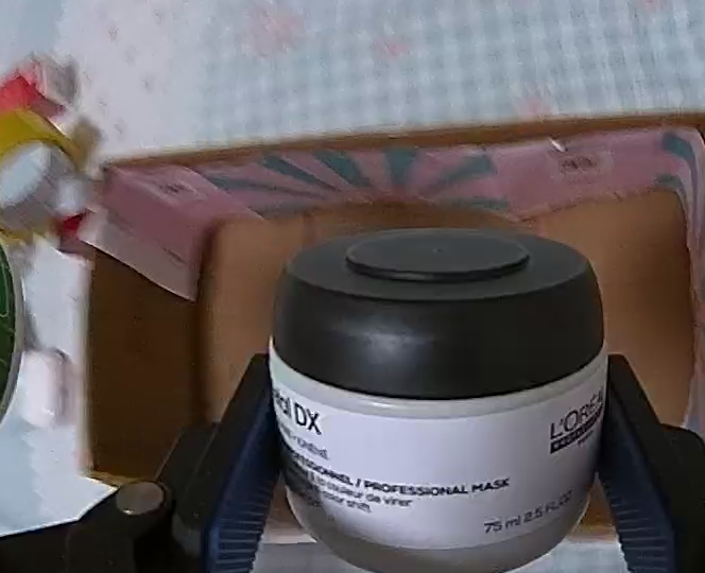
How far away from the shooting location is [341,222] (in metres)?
0.372

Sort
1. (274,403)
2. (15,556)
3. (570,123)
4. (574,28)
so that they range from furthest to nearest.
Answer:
(574,28) > (570,123) > (274,403) > (15,556)

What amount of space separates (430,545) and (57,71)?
1.667 ft

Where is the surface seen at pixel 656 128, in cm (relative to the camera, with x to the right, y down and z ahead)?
(12.2, -6.2, 23.8)

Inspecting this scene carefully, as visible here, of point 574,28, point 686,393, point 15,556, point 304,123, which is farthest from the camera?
point 304,123

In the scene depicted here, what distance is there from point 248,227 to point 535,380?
328mm

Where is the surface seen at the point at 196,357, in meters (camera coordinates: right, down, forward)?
(-0.097, 0.045, 0.397)

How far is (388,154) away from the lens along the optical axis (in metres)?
0.286

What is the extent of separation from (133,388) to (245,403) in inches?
10.53

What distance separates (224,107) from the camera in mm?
424

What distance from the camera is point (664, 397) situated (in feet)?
0.982

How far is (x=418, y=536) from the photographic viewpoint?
0.093 metres

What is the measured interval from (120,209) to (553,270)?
0.297 meters

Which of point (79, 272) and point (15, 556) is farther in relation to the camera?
point (79, 272)

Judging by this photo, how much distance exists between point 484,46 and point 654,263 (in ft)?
0.527

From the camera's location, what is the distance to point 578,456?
0.094 metres

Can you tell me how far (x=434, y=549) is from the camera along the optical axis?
9.3 cm

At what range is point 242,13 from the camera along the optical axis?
1.408 ft

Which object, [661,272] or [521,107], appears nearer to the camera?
[661,272]

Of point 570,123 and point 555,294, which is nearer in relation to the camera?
point 555,294

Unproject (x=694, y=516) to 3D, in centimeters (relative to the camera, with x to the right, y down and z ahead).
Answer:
(4.3, 3.1, 7.3)

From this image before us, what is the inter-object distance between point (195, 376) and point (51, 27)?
35.1 centimetres

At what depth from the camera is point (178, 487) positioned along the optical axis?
8.6 centimetres
